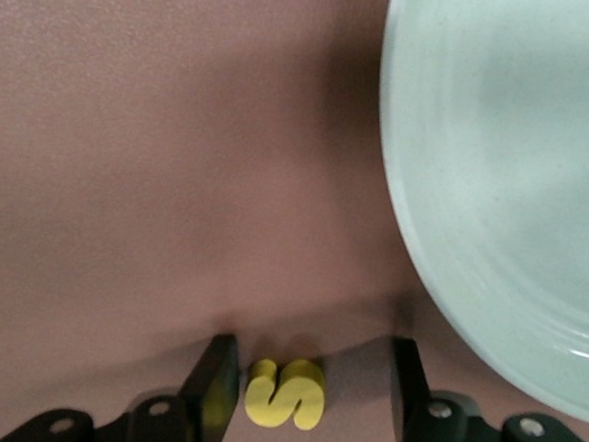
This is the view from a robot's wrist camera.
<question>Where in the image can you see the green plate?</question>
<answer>(581, 129)</answer>
